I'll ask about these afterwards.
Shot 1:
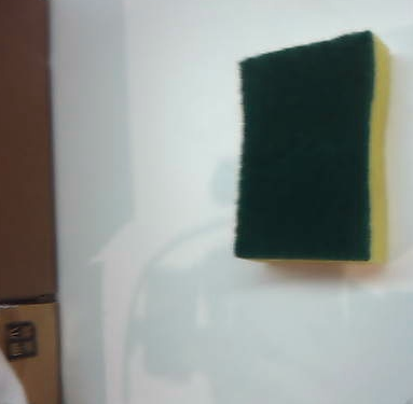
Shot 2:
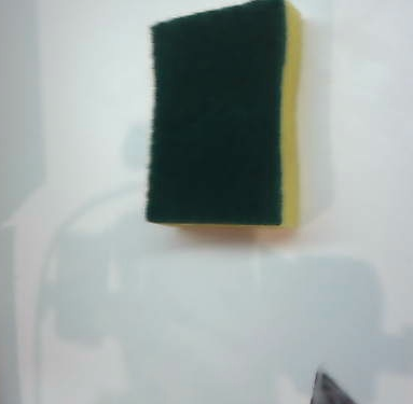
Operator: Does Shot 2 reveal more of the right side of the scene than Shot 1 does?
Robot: yes
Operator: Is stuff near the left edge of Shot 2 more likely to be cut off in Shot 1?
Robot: no
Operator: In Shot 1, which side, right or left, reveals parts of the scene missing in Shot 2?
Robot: left
